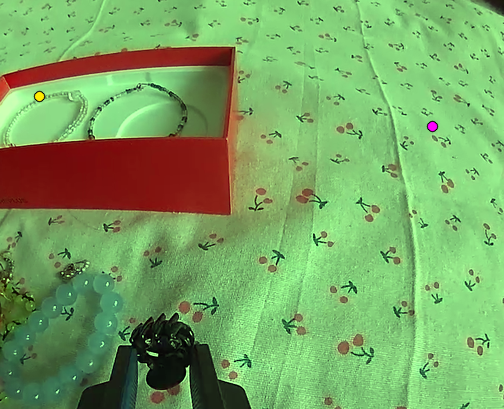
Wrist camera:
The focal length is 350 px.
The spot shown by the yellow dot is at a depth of 21.9 cm.
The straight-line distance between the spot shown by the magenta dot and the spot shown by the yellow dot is 30.4 cm.
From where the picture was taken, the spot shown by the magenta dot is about 25.6 cm away.
